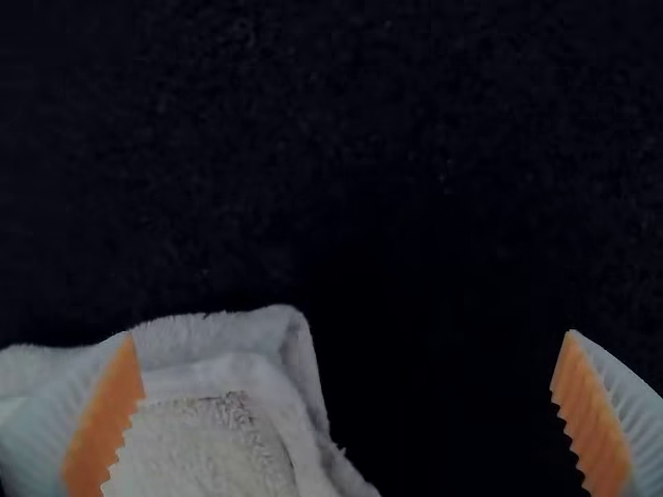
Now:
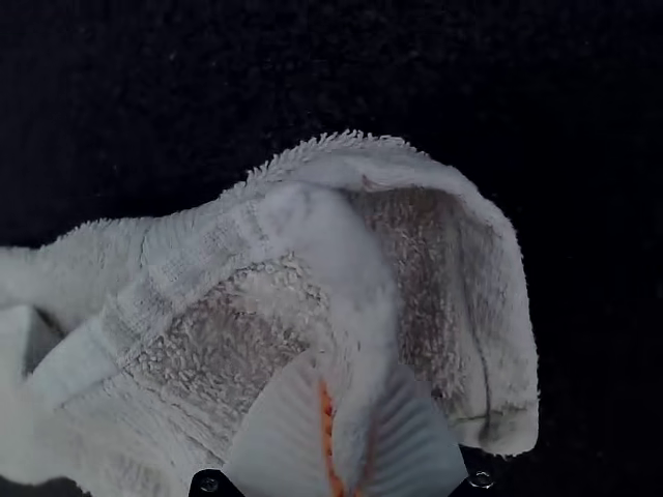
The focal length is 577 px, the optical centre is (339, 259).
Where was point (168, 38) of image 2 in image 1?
[65, 199]
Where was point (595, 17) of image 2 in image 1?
[349, 169]
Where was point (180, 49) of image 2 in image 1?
[74, 208]
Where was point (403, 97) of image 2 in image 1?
[220, 242]
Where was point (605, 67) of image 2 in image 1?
[356, 205]
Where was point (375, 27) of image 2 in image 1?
[200, 193]
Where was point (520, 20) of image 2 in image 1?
[295, 179]
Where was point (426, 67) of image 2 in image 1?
[234, 220]
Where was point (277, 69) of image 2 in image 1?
[138, 225]
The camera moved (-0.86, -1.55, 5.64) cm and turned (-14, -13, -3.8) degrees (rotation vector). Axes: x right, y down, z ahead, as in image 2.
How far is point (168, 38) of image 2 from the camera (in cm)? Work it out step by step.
Same point in image 1: (65, 199)
Lens distortion: too large to triangulate
Depth by eye ≈ 12.8 cm
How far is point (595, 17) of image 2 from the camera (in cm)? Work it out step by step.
Same point in image 1: (349, 169)
Lens distortion: too large to triangulate
Depth by eye ≈ 9.1 cm
